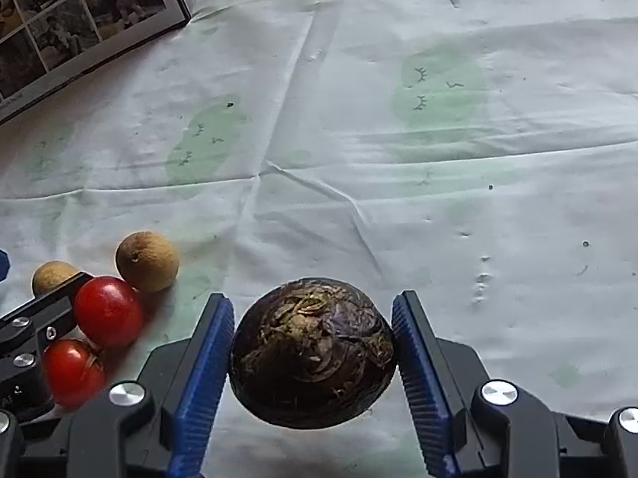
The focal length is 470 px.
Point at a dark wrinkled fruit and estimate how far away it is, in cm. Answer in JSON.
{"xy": [315, 357], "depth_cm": 9.9}
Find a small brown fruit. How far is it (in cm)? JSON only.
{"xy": [146, 258], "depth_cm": 17.4}
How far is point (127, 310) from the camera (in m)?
0.169
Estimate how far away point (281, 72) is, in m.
0.265
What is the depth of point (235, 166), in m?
0.223
